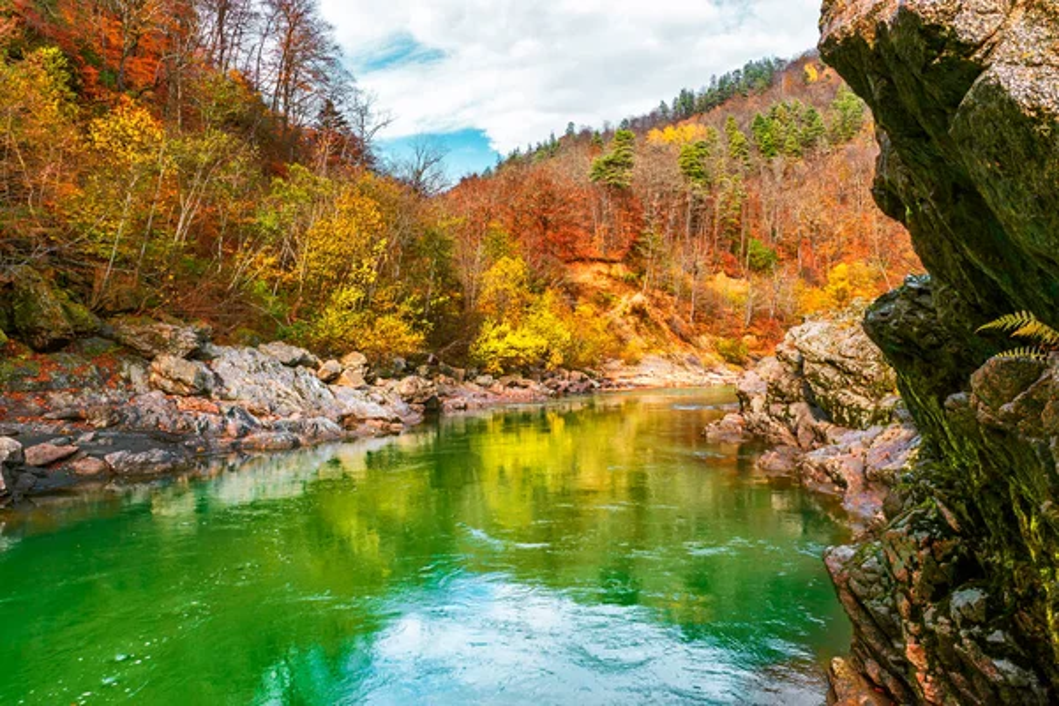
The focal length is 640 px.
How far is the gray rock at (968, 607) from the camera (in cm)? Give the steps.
Endpoints: (949, 605), (989, 605)
Physical size ≈ 29.7 cm
Size in pixels = 989 - 949 = 40 px
Depth = focal length · physical size / size in pixels = 640 · 29.7 / 40 = 475.2 cm
